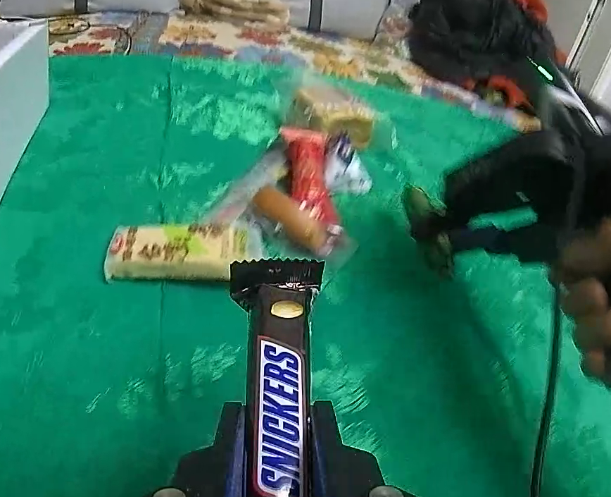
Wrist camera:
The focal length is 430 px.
**Question:** At which pixel can you see the green cloth, and how far away, in millimetres? Format: JSON
**Answer:** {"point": [101, 376], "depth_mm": 195}

**Question:** Estimate the camera's range to point (426,46). Answer in millimetres. Format: JSON
**Answer:** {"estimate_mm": 1242}

**Question:** Where in the image can you see a yellow wafer pack? Format: JSON
**Answer:** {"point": [175, 256]}

**Question:** What's the camera's distance to point (606,438) in millimetres? Format: JSON
**Answer:** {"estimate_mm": 249}

